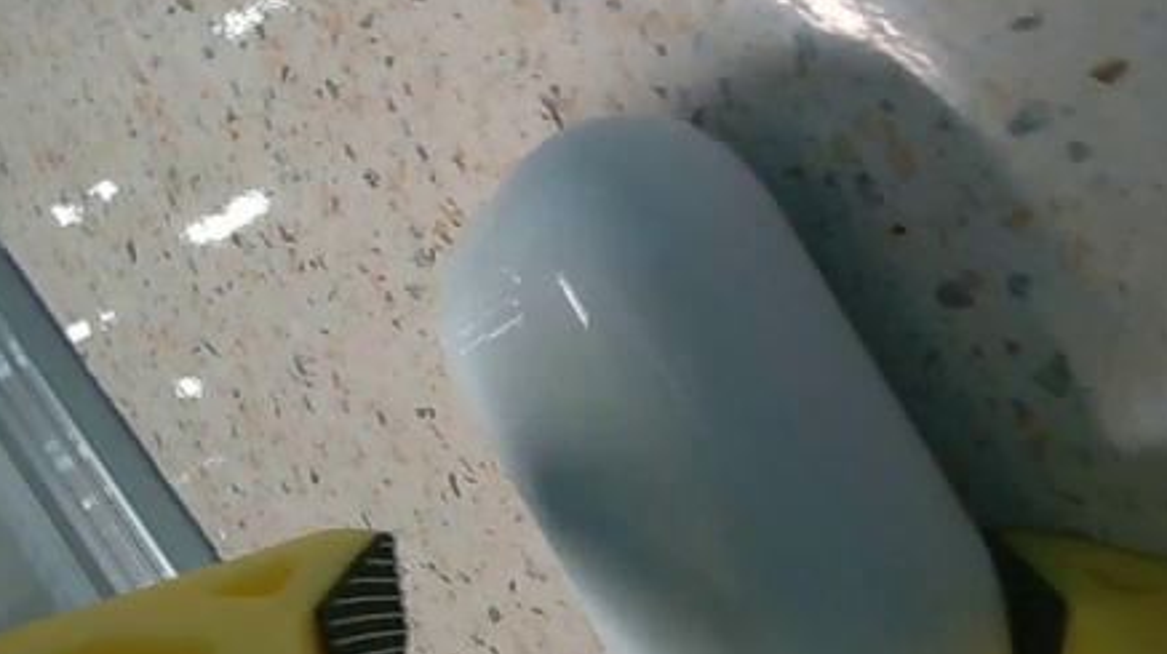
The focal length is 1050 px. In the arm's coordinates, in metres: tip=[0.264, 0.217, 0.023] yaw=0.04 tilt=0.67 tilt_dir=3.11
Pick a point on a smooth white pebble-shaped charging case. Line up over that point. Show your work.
Smooth white pebble-shaped charging case: pixel (773, 559)
Where the gripper would land: (689, 582)
Gap right in the picture ~ 0.013 m
Gap up in the picture ~ 0.015 m
Picture right, in the arm's axes = (cos(yaw), sin(yaw)) = (cos(0.04), sin(0.04)) = (0.999, 0.040)
Picture up, in the arm's axes = (-sin(yaw), cos(yaw)) = (-0.040, 0.999)
Move = gap right * picture right + gap up * picture up = 0.013 * (0.999, 0.040) + 0.015 * (-0.040, 0.999) = (0.012, 0.016) m
Target = tip + move = (0.264, 0.217) + (0.012, 0.016) = (0.276, 0.233) m
Length of the move = sqrt(0.012**2 + 0.016**2) = 0.02000 m
Lined up to begin with (within 0.02 m)? 0.02000 >= 0.02, so no
